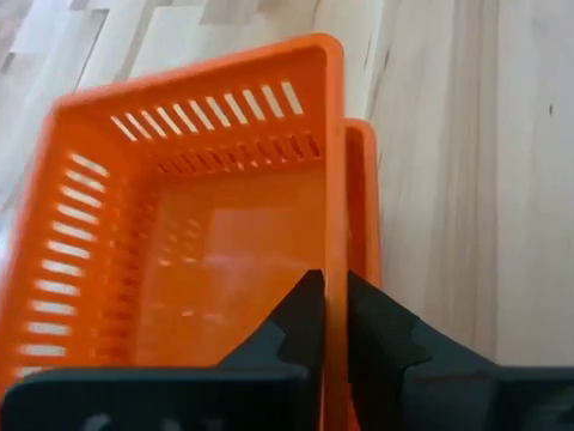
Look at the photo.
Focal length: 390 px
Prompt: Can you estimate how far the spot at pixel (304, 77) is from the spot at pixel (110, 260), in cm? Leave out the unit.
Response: 10.6

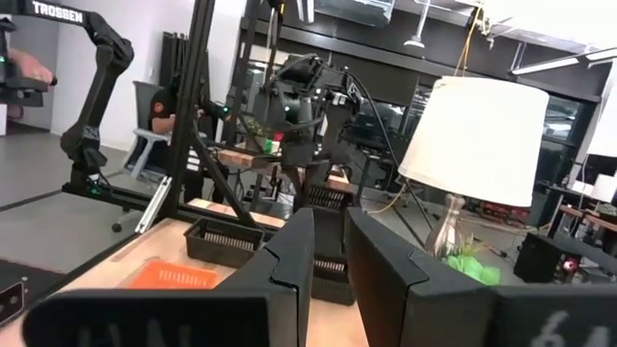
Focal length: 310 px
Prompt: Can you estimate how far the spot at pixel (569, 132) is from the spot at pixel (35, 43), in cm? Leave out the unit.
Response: 710.0

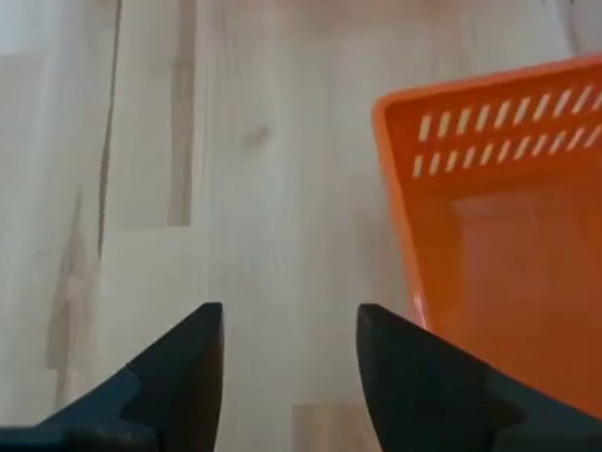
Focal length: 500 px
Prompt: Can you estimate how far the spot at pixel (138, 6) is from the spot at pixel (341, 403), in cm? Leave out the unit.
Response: 23.3

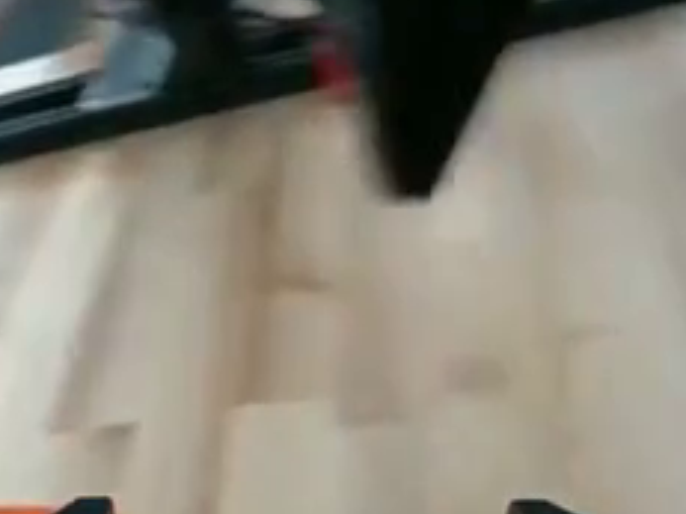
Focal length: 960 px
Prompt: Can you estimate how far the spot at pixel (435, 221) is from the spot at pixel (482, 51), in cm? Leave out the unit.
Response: 28.5

